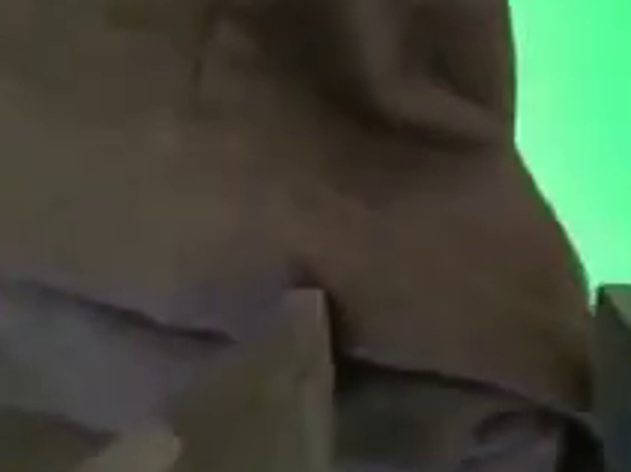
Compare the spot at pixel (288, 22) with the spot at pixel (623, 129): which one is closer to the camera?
The spot at pixel (288, 22)
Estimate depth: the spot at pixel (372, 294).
Roughly 5.7 in
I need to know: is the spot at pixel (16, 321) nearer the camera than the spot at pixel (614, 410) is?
No
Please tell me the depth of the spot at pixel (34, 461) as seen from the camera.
Roughly 5.9 in
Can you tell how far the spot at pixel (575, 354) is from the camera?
Roughly 5.6 in
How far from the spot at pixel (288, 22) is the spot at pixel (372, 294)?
Roughly 1.8 in
